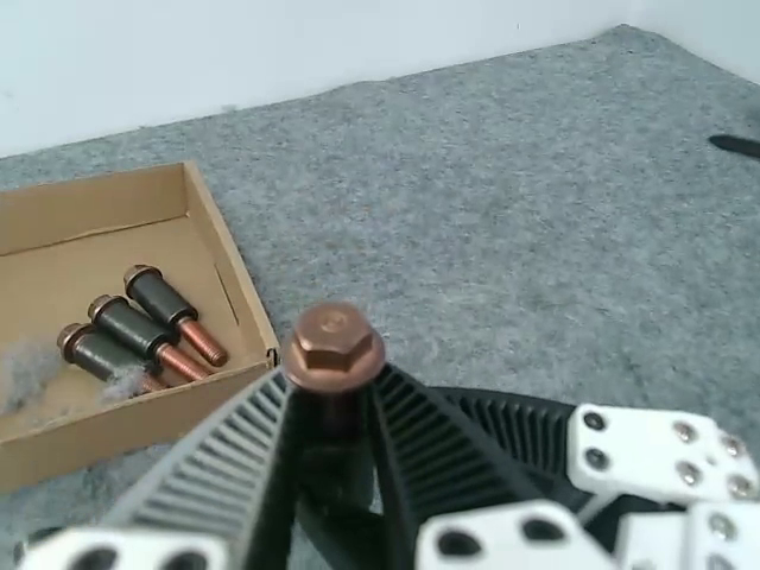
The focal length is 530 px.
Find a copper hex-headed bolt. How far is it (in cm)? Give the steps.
Pixel: (335, 344)
Opposite edges: (292, 382), (367, 322)
Apparent size = sqrt((367 - 292)**2 + (382 - 322)**2) = 96 px
Physical size ~ 2.0 cm
Distance = focal length * physical size / apparent size = 530 * 2.0 / 96 = 11.0 cm
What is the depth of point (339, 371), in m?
0.12
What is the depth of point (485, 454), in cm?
9.0
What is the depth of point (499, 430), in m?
0.14
